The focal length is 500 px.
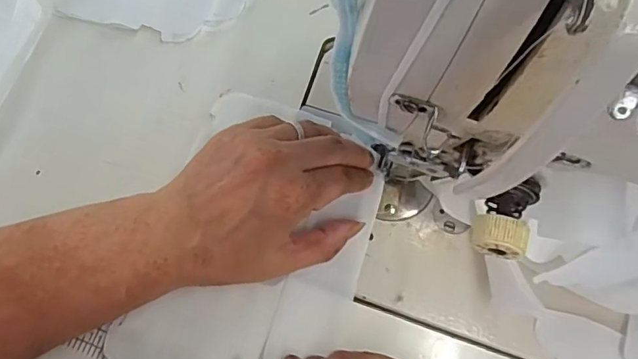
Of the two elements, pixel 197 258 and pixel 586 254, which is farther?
pixel 586 254

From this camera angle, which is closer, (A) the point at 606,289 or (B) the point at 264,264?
(B) the point at 264,264

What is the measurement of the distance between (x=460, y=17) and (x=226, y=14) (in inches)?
10.38

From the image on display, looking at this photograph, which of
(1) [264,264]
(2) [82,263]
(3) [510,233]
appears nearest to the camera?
(3) [510,233]

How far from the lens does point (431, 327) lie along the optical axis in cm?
32.1

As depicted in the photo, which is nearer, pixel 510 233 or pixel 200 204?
pixel 510 233

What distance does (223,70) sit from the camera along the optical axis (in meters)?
0.361

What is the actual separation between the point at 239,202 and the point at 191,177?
36 mm

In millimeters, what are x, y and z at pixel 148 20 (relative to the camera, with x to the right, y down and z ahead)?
(-131, -121, 360)

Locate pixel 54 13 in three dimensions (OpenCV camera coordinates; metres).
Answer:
(-0.204, -0.128, 0.354)

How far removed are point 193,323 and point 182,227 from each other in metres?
0.066

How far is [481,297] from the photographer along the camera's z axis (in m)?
0.327

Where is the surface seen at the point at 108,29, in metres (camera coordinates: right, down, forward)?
(-0.158, -0.112, 0.351)

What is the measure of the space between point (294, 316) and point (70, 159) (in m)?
0.181

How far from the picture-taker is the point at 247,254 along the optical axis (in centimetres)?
27.7

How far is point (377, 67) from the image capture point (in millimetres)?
180

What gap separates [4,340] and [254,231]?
135 mm

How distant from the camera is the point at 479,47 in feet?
0.520

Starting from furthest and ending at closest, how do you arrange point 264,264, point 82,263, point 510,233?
point 264,264, point 82,263, point 510,233

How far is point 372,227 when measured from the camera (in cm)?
33.5

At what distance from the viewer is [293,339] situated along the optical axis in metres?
0.302

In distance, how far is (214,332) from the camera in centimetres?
29.8

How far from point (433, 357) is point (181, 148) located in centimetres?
20.2
